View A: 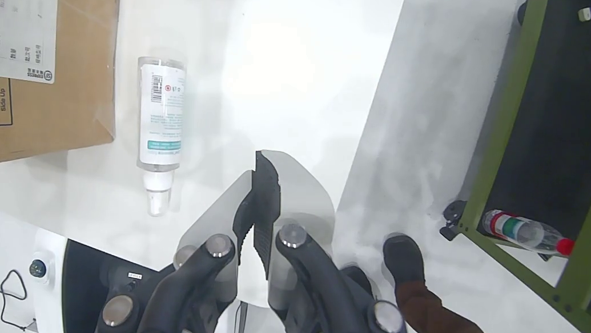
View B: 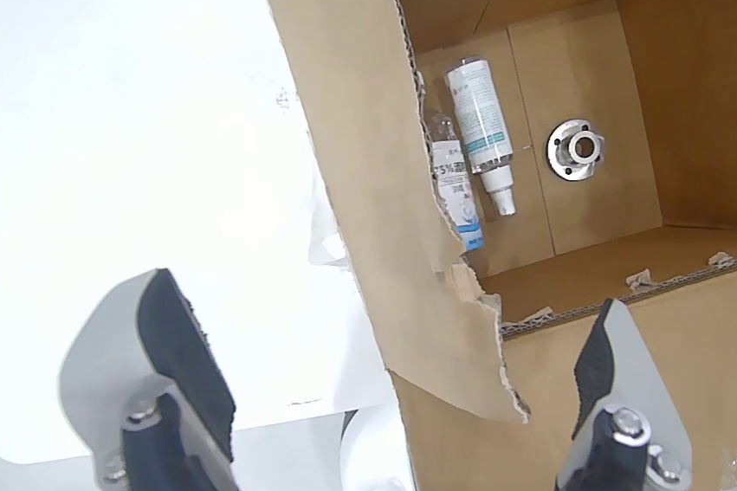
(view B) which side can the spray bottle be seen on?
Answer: right
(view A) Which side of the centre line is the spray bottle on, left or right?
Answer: left
